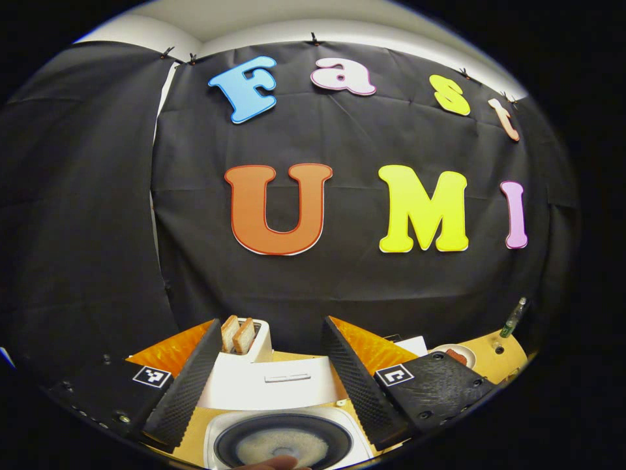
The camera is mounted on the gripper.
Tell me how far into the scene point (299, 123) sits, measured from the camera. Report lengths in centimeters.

55.3 centimeters

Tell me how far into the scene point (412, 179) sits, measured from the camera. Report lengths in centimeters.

57.1 centimeters

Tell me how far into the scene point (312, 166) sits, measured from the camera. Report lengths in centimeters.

56.7 centimeters

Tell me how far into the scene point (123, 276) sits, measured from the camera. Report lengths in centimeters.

40.8 centimeters

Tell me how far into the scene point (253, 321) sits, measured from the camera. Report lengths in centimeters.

48.1 centimeters

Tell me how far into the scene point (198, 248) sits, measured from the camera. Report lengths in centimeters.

56.6 centimeters

